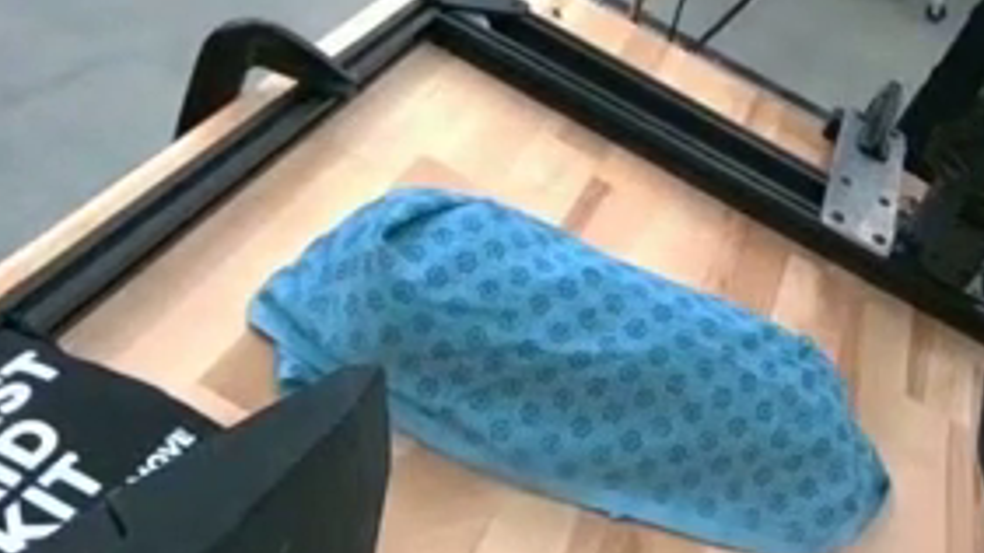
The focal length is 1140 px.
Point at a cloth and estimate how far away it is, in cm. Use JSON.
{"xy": [593, 383], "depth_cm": 47.8}
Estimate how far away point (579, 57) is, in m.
0.777
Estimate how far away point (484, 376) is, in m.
0.470
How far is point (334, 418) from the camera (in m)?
0.090
